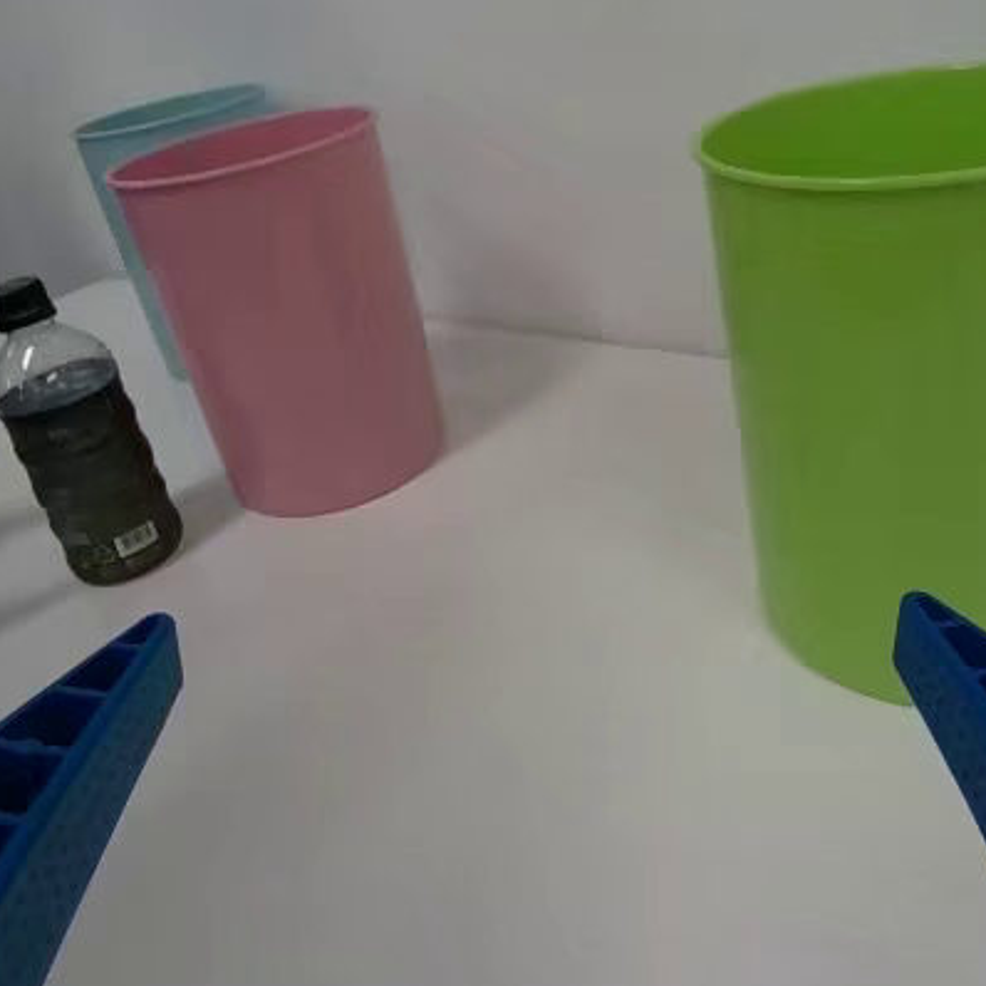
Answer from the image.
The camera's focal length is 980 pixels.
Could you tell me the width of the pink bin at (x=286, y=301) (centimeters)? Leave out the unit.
13.7
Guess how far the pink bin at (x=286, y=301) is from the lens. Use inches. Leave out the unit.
20.4
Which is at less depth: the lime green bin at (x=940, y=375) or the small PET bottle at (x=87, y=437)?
lime green bin
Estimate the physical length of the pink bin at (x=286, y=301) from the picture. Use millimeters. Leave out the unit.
260
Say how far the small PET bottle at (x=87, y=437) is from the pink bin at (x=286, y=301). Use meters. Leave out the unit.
0.126
